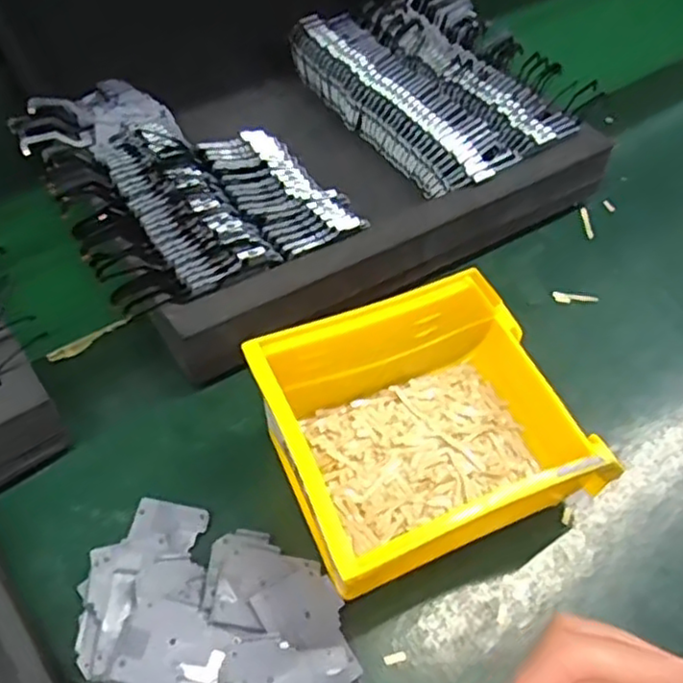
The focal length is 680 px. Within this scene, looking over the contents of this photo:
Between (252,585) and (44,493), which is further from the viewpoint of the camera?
(44,493)

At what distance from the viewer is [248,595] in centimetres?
28.8

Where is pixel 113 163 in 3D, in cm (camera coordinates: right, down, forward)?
(-13.0, -10.2, 38.9)

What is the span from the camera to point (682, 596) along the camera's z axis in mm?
314

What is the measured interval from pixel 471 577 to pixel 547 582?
3.5 centimetres

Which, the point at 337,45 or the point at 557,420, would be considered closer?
the point at 557,420

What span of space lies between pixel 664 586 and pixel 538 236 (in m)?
0.219

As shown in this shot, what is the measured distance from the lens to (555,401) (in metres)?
0.330

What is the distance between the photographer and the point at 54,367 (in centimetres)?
36.2

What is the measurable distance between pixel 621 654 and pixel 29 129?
1.274 ft

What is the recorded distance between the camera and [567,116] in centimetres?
42.2

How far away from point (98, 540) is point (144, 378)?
8.5 centimetres

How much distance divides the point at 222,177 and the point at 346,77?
12.9 centimetres

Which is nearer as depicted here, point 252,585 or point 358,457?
point 252,585

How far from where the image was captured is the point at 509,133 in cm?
41.1

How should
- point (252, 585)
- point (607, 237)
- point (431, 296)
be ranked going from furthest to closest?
point (607, 237) → point (431, 296) → point (252, 585)

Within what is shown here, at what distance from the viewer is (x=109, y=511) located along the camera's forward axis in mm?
323

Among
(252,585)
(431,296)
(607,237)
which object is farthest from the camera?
(607,237)

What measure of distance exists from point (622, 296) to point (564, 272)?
1.46 inches

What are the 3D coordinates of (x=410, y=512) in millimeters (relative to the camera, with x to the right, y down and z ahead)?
(32, 79, 321)

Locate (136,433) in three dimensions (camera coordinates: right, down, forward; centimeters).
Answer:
(-10.2, 4.6, 34.8)

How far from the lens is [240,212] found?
0.364 metres

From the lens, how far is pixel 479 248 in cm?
40.8
